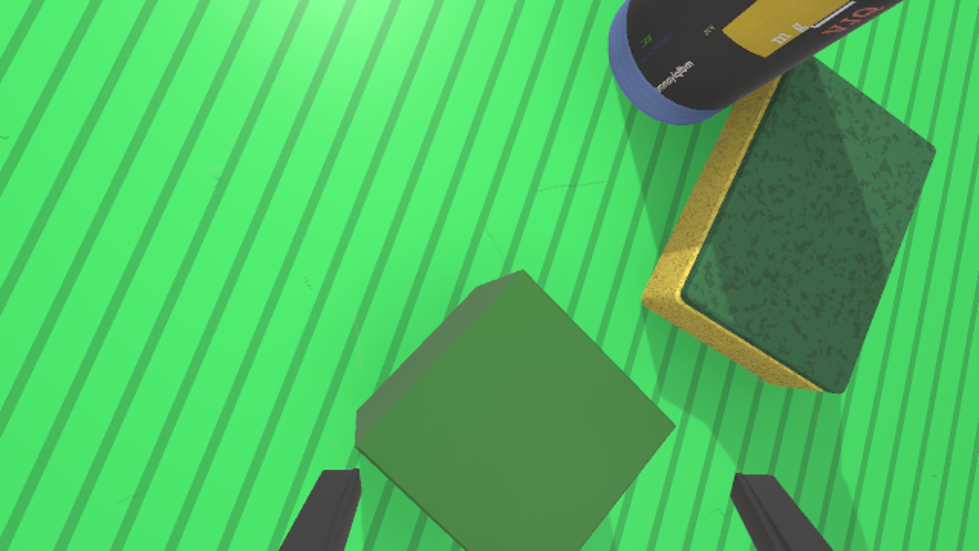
Question: Gripper tips nearest to the block at (511, 424) or the sponge at (793, 230)?
Answer: The block.

Question: How far would my fingertips travel in a straight line to get to the surface at (597, 6)?
Answer: 17.7 cm.

Question: You're looking through the wrist camera. How would you move to aim straight at the surface at (445, 71)?
Answer: 2.9 cm to the left / 7.3 cm up.

Question: How far are you from the surface at (8, 449)? Measure from the fingertips.
Answer: 15.1 cm.

Question: Measured only along the gripper's pointing direction, how far away from the fingertips is the surface at (445, 71)?
Answer: 11.8 cm.

